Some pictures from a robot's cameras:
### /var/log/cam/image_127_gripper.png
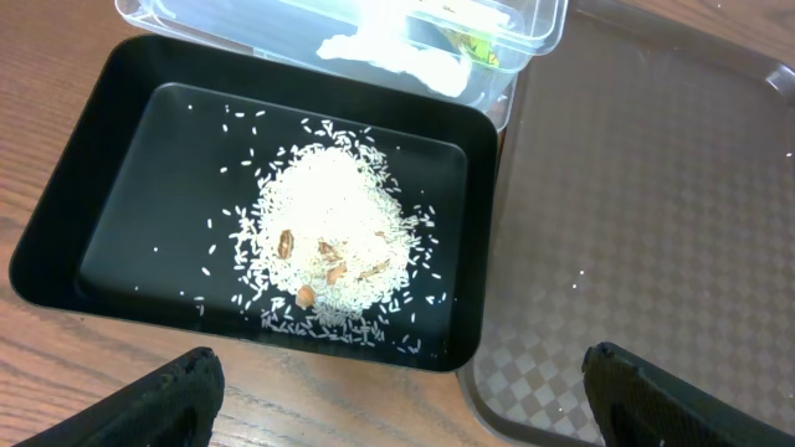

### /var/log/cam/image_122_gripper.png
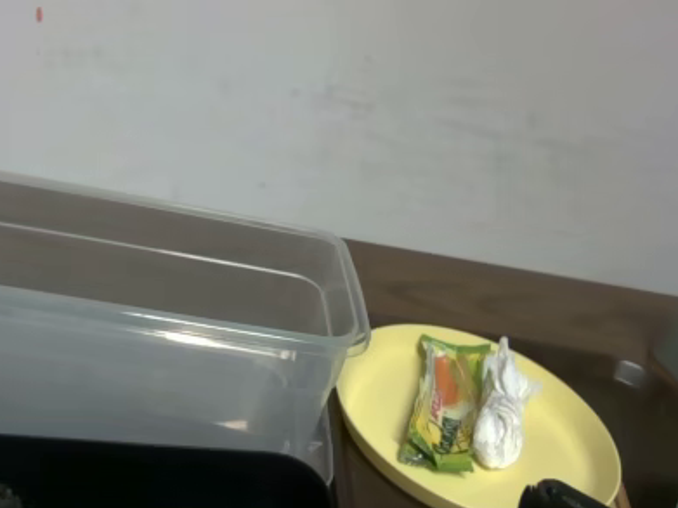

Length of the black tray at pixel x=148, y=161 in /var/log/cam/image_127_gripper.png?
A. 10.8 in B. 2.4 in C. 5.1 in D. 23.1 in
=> A
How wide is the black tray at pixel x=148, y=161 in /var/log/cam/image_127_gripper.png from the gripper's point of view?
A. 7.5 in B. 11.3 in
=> A
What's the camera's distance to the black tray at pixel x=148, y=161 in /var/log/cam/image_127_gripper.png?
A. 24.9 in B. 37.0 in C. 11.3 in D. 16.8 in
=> C
